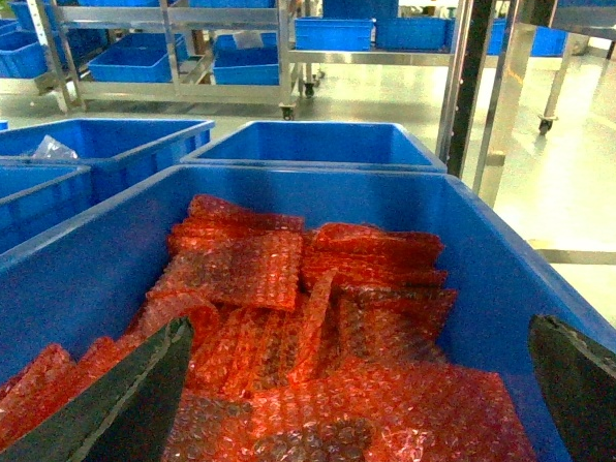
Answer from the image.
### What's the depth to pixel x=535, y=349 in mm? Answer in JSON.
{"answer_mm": 96}

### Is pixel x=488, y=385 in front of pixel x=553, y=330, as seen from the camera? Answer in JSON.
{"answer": false}

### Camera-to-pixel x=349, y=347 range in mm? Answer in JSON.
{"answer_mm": 330}

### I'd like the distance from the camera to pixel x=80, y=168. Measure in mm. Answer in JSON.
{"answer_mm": 515}

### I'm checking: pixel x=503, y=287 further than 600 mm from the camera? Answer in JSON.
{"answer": false}

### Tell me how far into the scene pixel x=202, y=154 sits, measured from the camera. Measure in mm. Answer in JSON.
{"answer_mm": 593}

